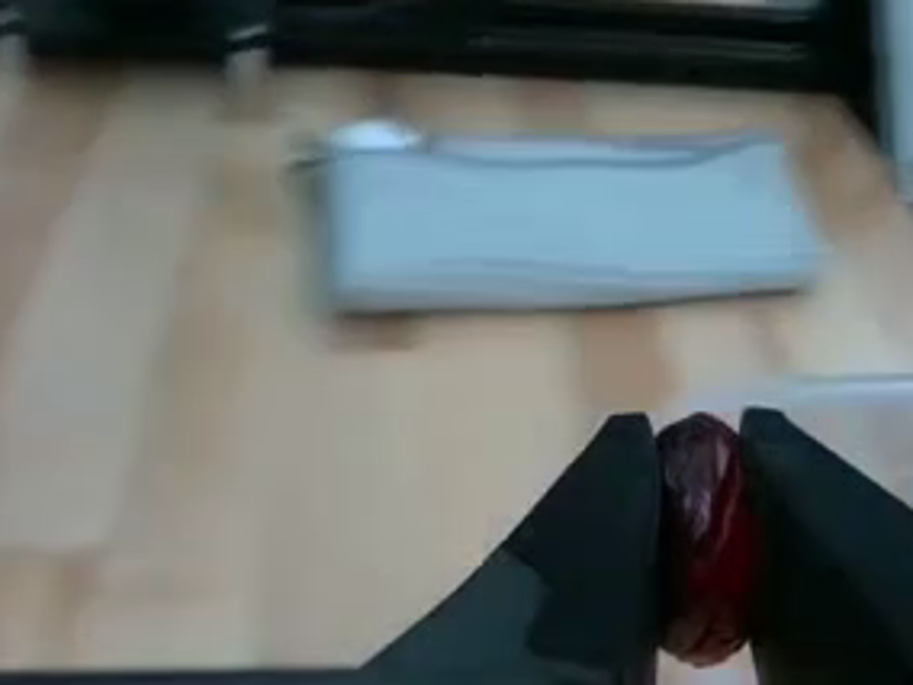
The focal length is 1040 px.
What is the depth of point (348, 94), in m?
0.50
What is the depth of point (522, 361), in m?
0.36
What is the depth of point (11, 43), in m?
0.47
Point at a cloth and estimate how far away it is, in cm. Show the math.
Position in the image: (474, 223)
Endpoints: (320, 226), (806, 215)
Apparent size = sqrt((806 - 320)^2 + (226 - 215)^2) = 486 px
True size: about 19.2 cm
Distance = focal length * true size / apparent size = 1040 * 19.2 / 486 = 41.1 cm
